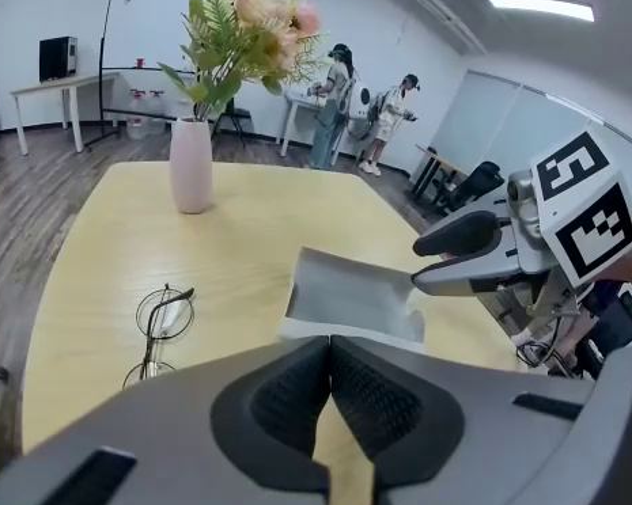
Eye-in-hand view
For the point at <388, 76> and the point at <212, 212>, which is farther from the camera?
The point at <388, 76>
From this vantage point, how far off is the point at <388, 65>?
2.469 meters
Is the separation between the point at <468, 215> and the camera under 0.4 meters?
Yes
